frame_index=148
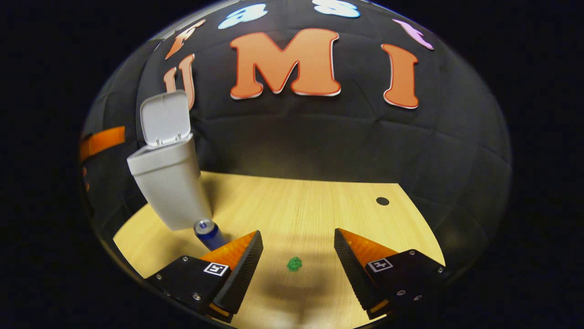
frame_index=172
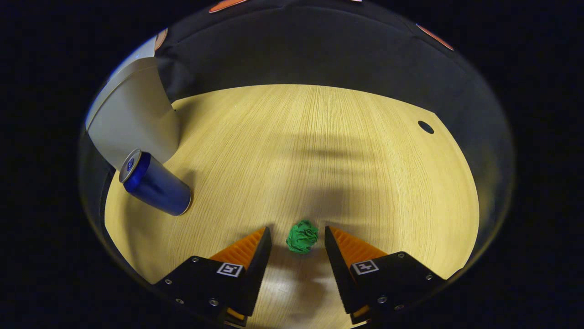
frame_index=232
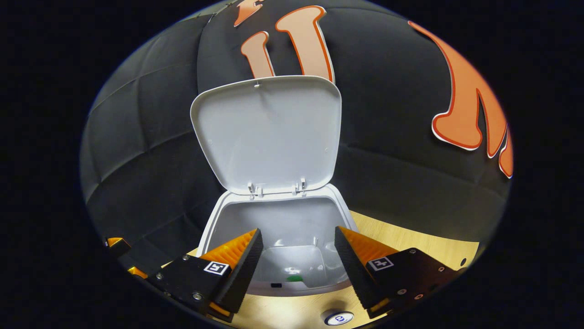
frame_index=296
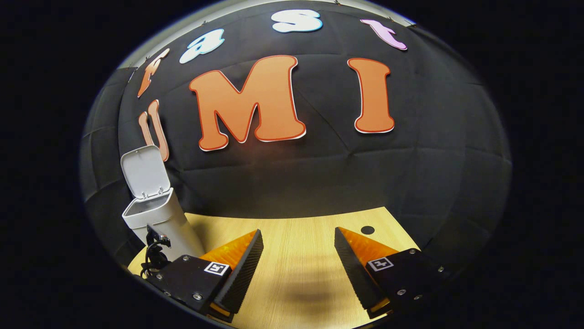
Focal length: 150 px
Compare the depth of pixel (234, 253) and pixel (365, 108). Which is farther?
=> pixel (365, 108)
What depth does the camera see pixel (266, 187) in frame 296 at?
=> 0.597m
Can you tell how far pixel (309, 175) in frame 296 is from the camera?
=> 0.568m
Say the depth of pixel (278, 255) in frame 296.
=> 0.429m
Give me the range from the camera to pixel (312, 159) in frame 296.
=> 0.541m
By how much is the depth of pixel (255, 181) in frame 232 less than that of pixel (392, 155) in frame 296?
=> 0.206m
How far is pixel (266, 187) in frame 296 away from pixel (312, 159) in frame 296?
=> 0.230m
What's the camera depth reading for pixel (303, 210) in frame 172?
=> 0.170m
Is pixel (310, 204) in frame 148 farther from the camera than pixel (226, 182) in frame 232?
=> yes
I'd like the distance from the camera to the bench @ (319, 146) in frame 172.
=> 0.226m
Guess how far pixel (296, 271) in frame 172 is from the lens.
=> 0.125m
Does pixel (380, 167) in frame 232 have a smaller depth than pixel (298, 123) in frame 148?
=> yes
